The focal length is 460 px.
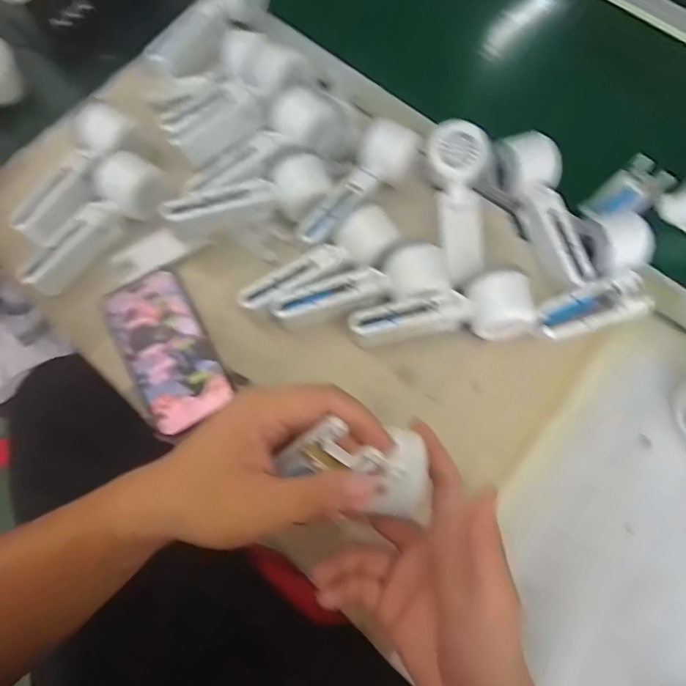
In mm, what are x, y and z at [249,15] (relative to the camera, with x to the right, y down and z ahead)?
(-113, -397, 554)

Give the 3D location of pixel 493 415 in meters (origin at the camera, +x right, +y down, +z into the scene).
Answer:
(0.141, 0.068, 0.430)

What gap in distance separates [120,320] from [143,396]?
0.08 m

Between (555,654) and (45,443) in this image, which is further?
(45,443)

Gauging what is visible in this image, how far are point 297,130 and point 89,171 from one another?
215mm

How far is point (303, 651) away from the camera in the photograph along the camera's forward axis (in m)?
0.39

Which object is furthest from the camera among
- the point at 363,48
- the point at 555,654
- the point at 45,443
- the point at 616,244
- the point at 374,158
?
the point at 363,48

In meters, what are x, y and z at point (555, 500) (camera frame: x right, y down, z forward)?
(0.187, 0.139, 0.405)

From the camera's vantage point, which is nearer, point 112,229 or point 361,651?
point 361,651

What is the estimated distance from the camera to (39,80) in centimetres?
56.4

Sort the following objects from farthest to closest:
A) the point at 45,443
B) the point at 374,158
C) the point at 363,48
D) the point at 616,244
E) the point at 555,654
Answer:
1. the point at 363,48
2. the point at 45,443
3. the point at 374,158
4. the point at 616,244
5. the point at 555,654

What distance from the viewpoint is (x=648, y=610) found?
1.202 ft

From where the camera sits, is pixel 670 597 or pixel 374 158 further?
pixel 374 158

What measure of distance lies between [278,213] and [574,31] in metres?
1.76

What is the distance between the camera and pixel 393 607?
30.5 cm

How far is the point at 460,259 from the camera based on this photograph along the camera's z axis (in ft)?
1.51

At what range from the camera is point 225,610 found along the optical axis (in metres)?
0.41

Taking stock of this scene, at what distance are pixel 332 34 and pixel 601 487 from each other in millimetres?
2321

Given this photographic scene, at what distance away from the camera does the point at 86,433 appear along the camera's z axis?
22.08 inches

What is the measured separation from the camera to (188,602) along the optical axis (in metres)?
0.40

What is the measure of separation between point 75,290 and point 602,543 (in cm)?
71.4

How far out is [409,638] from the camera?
11.62 inches

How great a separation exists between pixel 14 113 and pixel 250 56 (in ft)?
0.99
